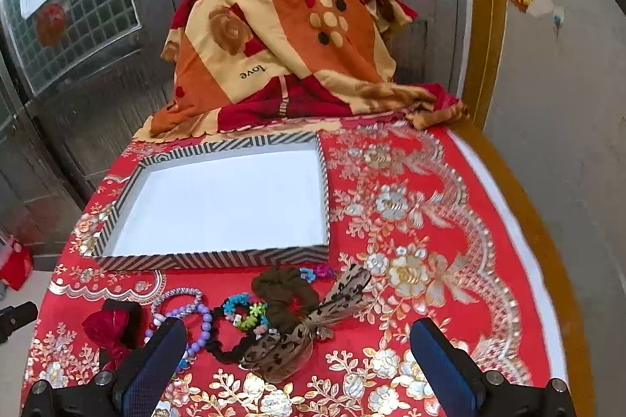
<question>I need the width of the brown scrunchie near (278, 286). I need it in cm.</question>
<answer>4.8</answer>
<question>Let me know the depth of the brown scrunchie near (278, 286). I need it in cm.</question>
<answer>26.1</answer>
<question>The striped tray near (295, 254) is how far from the brown scrunchie near (278, 286) in cm?</question>
<answer>4.2</answer>
